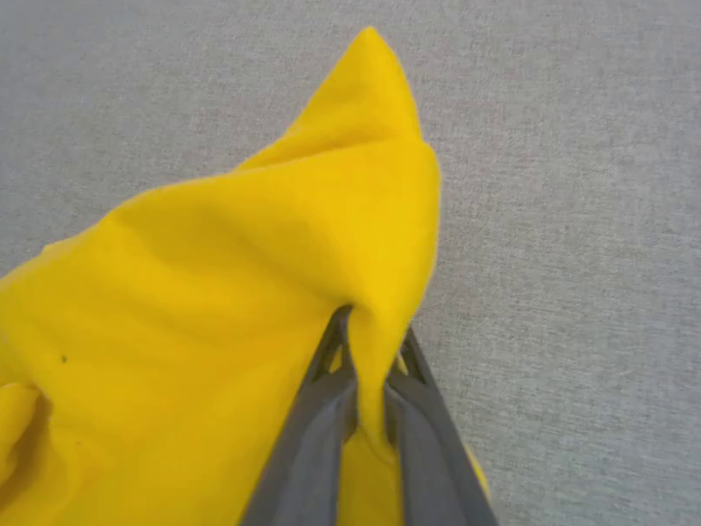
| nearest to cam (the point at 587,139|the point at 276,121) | The point at 587,139 |
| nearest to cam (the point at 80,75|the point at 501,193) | The point at 501,193 |
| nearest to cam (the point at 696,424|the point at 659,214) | The point at 696,424 |
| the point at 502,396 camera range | 0.147 metres |
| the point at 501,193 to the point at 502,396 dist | 0.082 metres |
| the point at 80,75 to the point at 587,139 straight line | 0.286 metres |
